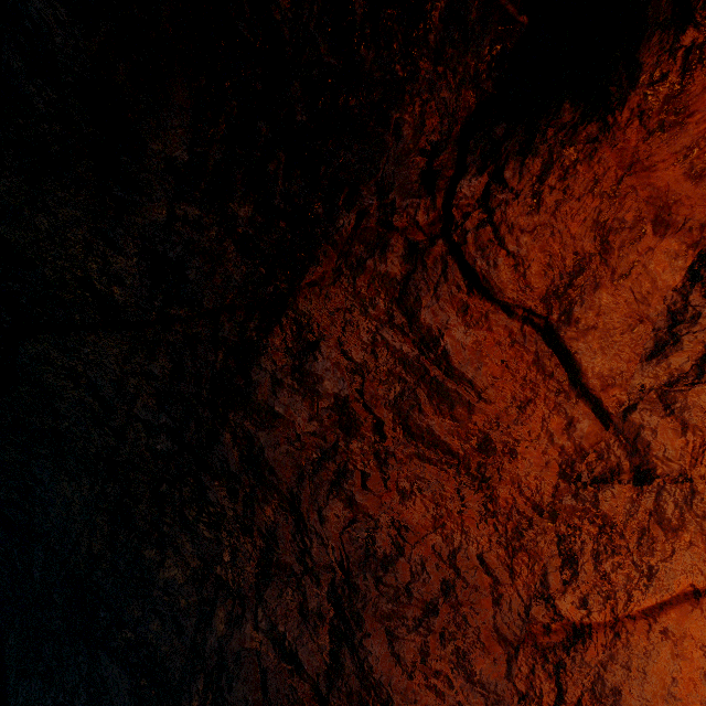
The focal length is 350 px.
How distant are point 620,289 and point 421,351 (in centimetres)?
85

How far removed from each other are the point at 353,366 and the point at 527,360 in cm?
72

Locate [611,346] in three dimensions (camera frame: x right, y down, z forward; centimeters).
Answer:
(107, -3, 147)

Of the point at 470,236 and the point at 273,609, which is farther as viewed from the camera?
the point at 273,609

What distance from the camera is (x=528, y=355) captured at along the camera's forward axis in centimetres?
143

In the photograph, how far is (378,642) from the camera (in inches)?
60.9

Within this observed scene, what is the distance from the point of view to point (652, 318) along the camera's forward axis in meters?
1.49

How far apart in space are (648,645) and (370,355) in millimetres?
1545

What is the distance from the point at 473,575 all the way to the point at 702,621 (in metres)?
0.86

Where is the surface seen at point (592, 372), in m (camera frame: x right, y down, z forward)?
(0.99, 0.08, 1.46)

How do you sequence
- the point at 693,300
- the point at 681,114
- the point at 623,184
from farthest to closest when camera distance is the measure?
the point at 693,300
the point at 623,184
the point at 681,114

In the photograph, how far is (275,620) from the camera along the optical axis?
168 cm

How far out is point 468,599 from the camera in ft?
4.89

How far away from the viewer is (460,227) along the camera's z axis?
1410 millimetres

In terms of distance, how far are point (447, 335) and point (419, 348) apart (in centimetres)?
12

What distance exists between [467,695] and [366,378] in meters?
1.36

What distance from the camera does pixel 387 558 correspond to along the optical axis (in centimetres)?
158

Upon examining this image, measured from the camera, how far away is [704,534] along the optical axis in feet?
4.46

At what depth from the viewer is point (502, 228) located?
4.50ft

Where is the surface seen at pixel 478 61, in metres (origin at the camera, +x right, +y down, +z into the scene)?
(0.50, -1.16, 1.40)

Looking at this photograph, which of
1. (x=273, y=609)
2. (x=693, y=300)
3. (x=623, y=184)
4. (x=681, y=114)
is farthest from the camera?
(x=273, y=609)

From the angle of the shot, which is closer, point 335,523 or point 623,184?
point 623,184

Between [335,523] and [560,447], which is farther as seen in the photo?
[335,523]
